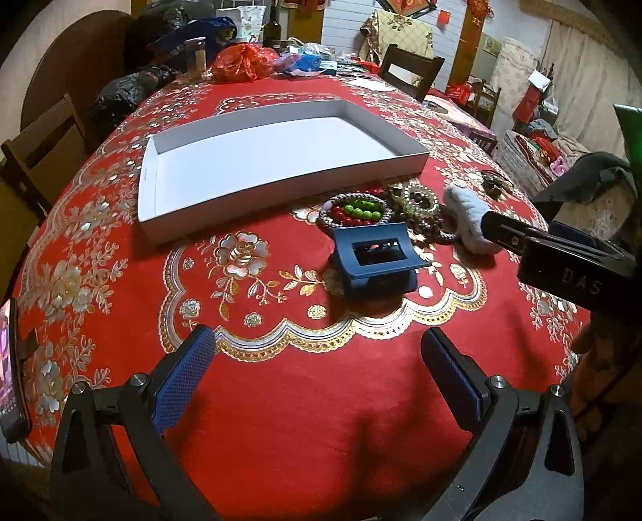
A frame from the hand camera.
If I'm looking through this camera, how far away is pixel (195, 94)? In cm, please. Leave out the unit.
50.2

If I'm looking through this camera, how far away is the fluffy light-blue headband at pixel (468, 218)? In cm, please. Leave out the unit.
20.8

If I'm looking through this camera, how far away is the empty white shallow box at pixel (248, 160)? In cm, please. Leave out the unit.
27.9

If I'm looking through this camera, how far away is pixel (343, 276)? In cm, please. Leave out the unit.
18.8

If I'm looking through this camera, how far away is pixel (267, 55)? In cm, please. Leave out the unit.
57.3

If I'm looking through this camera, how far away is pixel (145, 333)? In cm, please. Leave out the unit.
14.5

